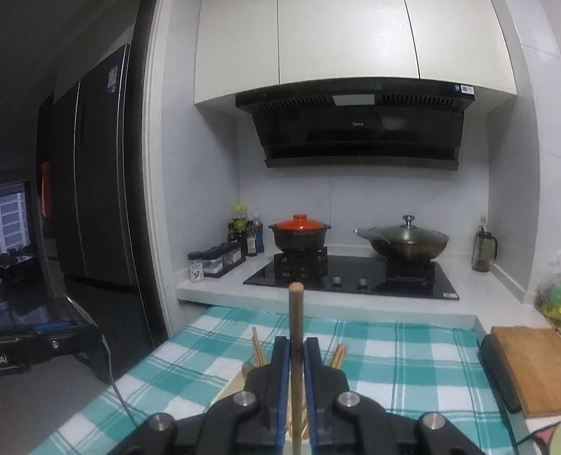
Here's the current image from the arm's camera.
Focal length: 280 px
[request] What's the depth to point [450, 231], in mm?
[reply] 1125 millimetres.
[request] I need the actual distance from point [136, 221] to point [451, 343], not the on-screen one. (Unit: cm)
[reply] 108.4 centimetres.
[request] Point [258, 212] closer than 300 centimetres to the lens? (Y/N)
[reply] Y.
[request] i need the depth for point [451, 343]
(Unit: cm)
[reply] 58.6 centimetres.
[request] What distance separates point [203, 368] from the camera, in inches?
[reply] 22.8 inches.
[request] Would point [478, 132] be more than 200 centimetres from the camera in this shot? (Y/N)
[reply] N.
